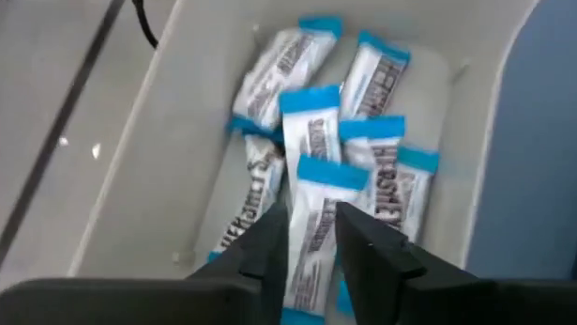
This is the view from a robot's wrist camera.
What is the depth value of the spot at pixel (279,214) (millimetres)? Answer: 91 millimetres
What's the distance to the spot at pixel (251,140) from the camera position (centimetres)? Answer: 16.5 centimetres
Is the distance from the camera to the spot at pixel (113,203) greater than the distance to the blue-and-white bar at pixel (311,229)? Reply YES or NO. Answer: NO
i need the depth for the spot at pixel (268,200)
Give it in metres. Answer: 0.154 metres
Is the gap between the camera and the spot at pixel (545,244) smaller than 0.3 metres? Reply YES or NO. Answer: YES
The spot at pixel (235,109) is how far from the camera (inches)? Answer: 6.8 inches
